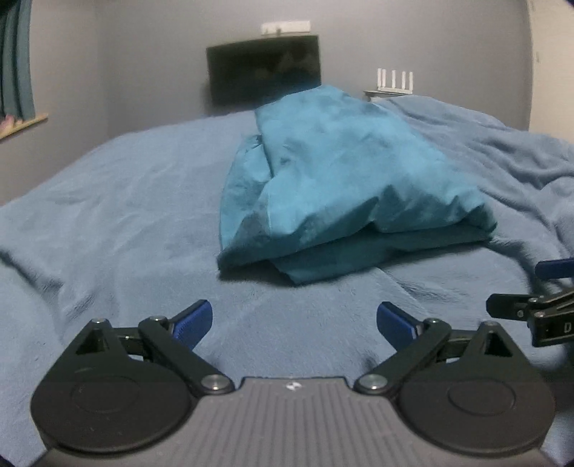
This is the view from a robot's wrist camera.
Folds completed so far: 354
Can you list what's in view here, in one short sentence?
A folded teal-blue cloth, a wide grey-blue cloth underneath, a dark panel, a small white pronged object, a curtain at the left, and black gripper fingers with blue tips.
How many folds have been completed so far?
354 folds
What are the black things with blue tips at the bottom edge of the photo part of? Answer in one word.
Gripper
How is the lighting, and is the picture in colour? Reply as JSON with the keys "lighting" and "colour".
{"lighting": "soft and even", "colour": true}
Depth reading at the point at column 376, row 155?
approx. 11.7 in
